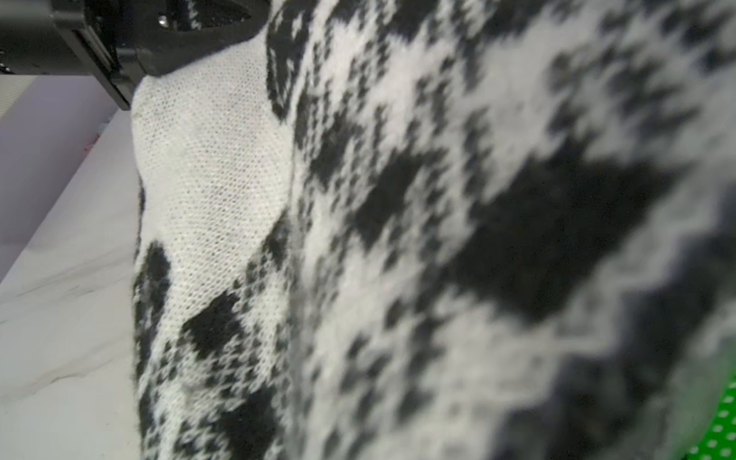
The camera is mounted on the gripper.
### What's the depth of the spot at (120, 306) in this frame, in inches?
17.2 inches.

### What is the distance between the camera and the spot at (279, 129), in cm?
19.5 centimeters.

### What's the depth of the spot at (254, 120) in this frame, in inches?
8.0 inches.

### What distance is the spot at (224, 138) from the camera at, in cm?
20.5 centimeters.

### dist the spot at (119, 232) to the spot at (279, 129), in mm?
420 millimeters.

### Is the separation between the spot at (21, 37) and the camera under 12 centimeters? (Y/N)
N.

